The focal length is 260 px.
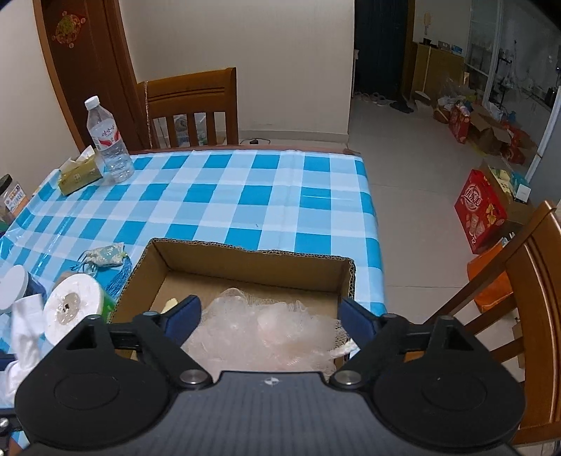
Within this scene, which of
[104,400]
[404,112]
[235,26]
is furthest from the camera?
[404,112]

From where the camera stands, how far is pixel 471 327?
1.387ft

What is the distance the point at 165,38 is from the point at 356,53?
2.271 m

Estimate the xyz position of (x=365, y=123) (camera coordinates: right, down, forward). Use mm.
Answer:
(938, -1161, 2298)

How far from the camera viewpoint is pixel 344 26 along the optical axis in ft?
4.318

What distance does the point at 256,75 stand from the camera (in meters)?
1.731

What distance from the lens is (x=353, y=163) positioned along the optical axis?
0.533 metres

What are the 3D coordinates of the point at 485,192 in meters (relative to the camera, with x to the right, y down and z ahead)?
(1.234, -0.281, 1.116)

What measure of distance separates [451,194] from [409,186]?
1.197 feet

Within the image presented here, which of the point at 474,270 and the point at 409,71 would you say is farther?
the point at 409,71

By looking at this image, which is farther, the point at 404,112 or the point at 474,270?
the point at 404,112

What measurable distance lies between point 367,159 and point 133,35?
2.239m

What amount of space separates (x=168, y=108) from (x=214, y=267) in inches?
31.08

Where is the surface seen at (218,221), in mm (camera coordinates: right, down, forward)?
(-91, -33, 442)

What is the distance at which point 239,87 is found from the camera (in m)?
1.822

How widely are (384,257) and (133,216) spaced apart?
1.215 m

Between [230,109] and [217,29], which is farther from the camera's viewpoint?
[217,29]

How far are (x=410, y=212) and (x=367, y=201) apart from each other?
1.258m

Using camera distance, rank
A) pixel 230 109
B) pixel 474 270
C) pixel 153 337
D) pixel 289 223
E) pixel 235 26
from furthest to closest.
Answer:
pixel 235 26 > pixel 474 270 > pixel 230 109 > pixel 289 223 > pixel 153 337

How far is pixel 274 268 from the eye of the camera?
0.308 m

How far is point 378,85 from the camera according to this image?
2971mm

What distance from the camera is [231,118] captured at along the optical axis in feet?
2.715

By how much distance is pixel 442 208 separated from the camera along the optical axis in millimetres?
1498
